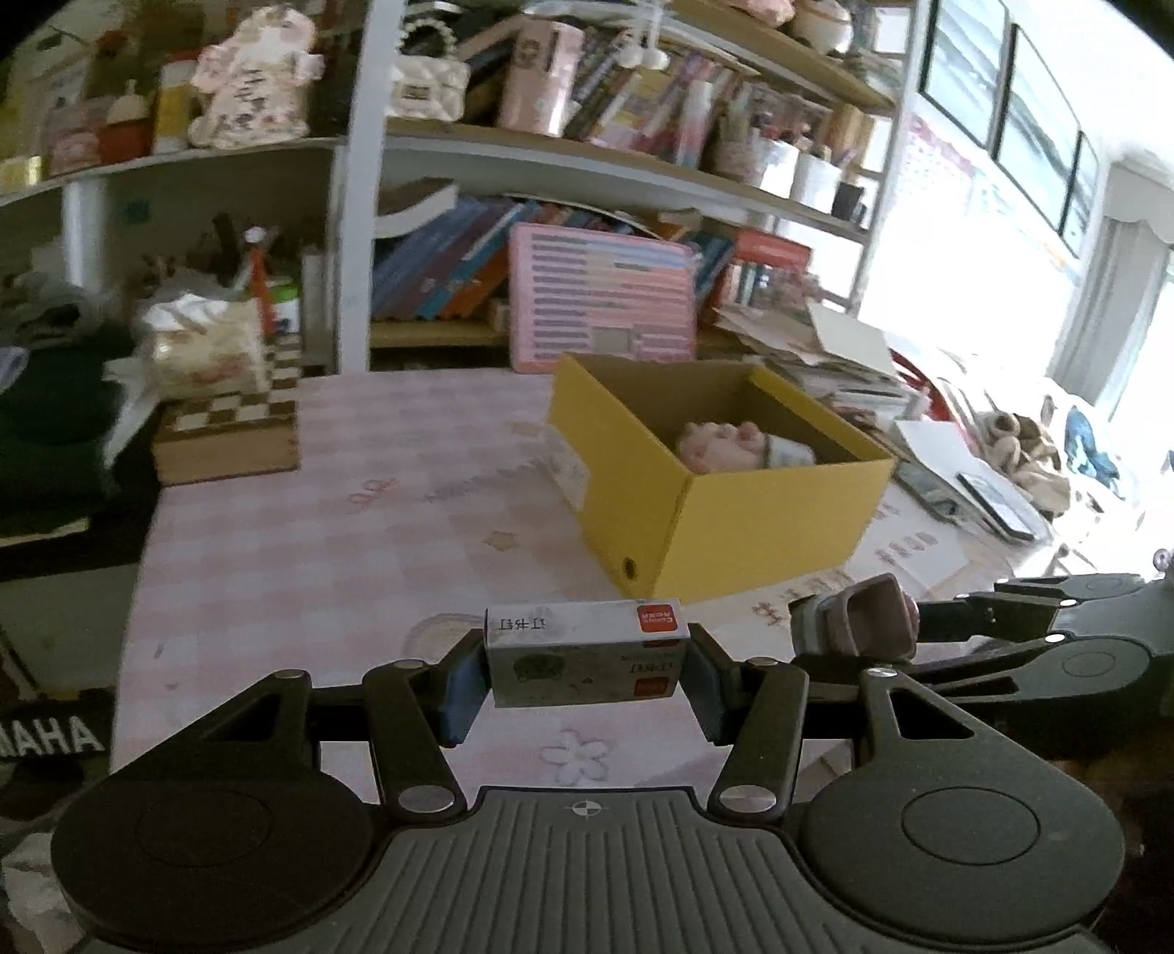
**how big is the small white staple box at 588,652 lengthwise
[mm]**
Approx. 45 mm.

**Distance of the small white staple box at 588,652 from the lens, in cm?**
Approx. 12.0 cm.

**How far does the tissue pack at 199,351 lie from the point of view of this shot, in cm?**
Approx. 40.6 cm.

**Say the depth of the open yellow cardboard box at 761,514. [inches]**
Approx. 15.0 in.

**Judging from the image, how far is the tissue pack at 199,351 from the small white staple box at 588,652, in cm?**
Approx. 50.0 cm.

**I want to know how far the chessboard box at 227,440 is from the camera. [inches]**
Approx. 16.1 in.

